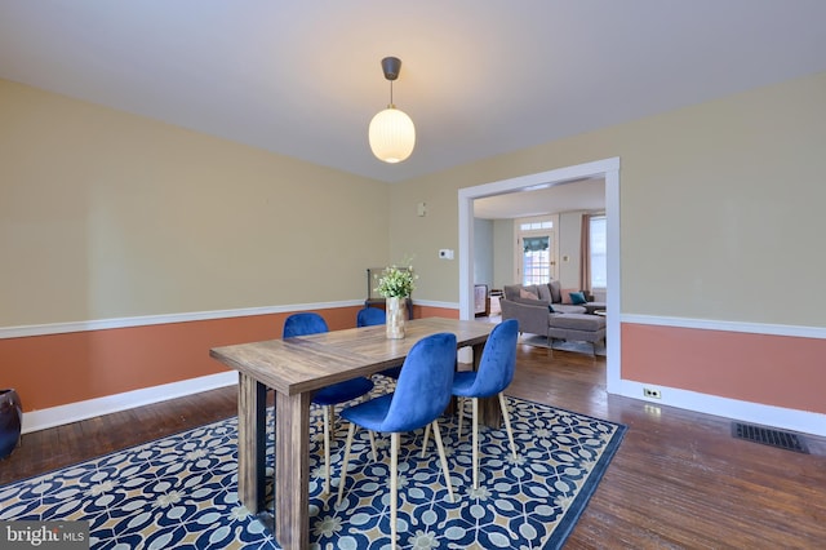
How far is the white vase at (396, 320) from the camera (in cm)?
223.0
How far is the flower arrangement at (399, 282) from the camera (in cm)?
220.1
